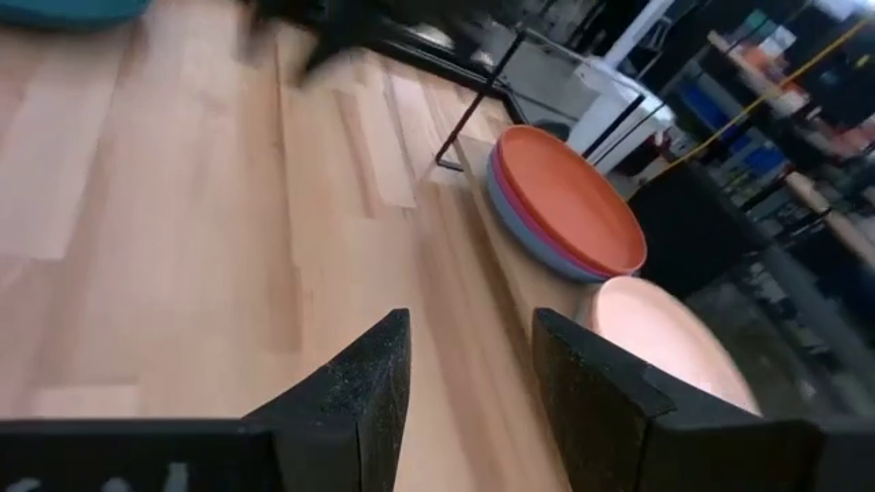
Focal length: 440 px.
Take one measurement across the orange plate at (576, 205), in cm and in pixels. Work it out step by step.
Real span ≈ 19.4 cm
Opposite edges: (503, 133), (637, 267)
Span in the image = √((637 − 503)² + (267 − 133)²) = 190 px
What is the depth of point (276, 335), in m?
0.296
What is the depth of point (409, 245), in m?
0.418
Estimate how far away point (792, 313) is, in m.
2.365
